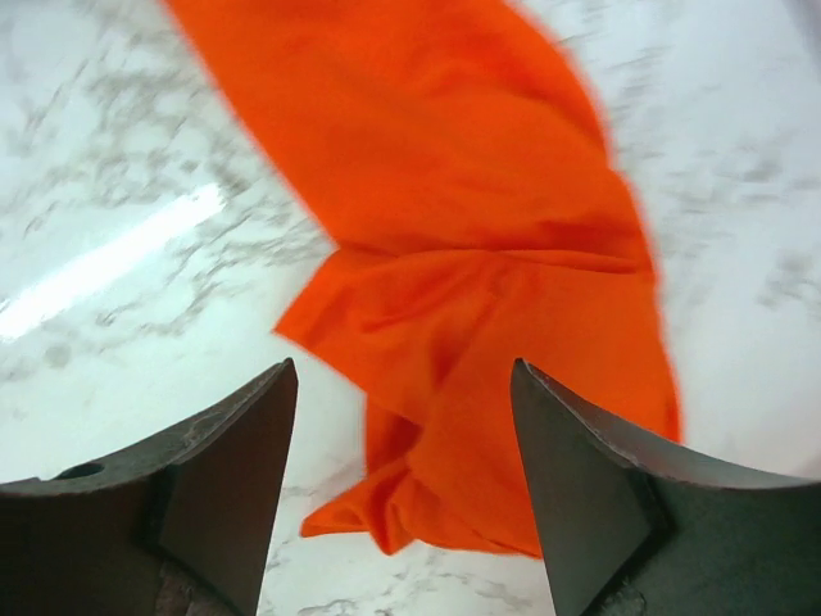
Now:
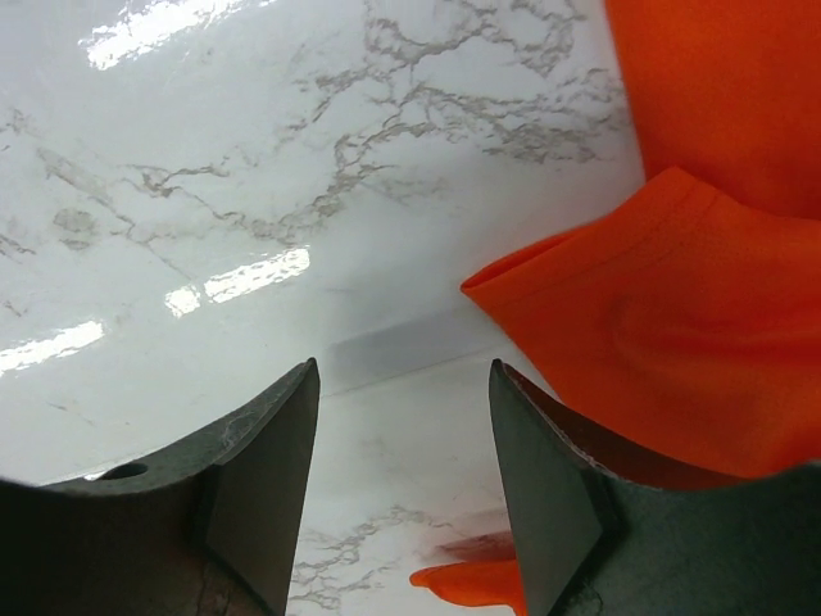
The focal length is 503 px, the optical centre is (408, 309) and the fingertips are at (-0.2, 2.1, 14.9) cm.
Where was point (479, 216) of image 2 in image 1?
[272, 294]
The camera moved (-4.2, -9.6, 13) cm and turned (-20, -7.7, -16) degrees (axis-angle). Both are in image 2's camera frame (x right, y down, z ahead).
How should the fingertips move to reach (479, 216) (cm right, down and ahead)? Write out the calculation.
In image 1: (272, 294)
Lens distortion: small
Corrected for the turn = (272, 294) rotated by (20, 7.7, 16) degrees = (369, 83)
Shift in y = 83 - 216 = -133 px
Pixels from centre = 83 - 309 = -226 px
Depth = (focal length × move down - pixels from centre × move ahead) / shift = (503 × (-9.6) - (-226) × 13) / (-133) = (-4828.8 - (-2938)) / (-133) = -1890.8 / (-133) = 14.2 cm
Right of the camera = (x - centre x) × depth / focal length = (479 - 408) × 14.2 / 503 = 2.0 cm
Down from the camera = (y - centre y) × depth / focal length = (216 - 309) × 14.2 / 503 = -2.6 cm
Offset = (right, down, depth) - fingertips = (2.0, -2.6, 14.2) - (-0.2, 2.1, 14.9) = (2.2, -4.7, -0.7) cm
If I closed now, would that point be between the fingertips? no
